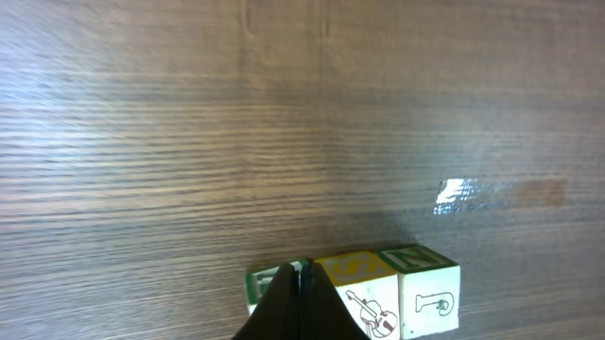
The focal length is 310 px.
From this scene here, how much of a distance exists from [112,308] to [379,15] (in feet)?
0.591

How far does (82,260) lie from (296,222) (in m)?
0.091

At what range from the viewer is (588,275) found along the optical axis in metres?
0.195

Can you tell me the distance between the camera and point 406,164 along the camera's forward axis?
0.157m

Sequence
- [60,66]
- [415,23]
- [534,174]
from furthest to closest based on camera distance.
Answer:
[534,174]
[415,23]
[60,66]

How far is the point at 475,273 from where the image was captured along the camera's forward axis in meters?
0.174

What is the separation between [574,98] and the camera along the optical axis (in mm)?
180

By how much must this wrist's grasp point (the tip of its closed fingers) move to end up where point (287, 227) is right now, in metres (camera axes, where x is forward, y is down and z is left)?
(0.050, -0.007, 0.007)

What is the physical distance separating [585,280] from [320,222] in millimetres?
184

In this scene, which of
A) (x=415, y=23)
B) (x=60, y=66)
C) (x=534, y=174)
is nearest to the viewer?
(x=60, y=66)

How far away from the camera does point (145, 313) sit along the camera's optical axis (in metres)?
0.134

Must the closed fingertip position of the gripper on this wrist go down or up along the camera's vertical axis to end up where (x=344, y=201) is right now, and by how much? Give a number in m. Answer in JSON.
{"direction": "up", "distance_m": 0.019}

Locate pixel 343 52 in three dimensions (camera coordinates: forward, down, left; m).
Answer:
(0.145, -0.056, -0.019)

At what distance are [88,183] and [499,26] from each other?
0.215m

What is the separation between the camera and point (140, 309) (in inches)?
5.24

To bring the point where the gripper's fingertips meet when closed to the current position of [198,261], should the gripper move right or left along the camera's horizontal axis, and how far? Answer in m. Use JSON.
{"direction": "left", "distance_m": 0.047}

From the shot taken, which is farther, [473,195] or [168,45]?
[473,195]

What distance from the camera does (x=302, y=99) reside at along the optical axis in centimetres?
14.2

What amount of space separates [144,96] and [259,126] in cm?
4.9

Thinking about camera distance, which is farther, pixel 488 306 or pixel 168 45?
pixel 488 306

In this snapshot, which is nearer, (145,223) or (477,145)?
(145,223)

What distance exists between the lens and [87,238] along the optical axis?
0.413ft

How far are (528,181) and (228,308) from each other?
180mm

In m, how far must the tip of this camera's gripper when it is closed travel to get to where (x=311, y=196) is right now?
0.056

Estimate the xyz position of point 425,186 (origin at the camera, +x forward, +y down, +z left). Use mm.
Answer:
(161, 8, -64)

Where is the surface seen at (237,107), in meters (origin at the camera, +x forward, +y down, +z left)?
(0.136, -0.028, 0.029)

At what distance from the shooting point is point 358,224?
6.06 inches
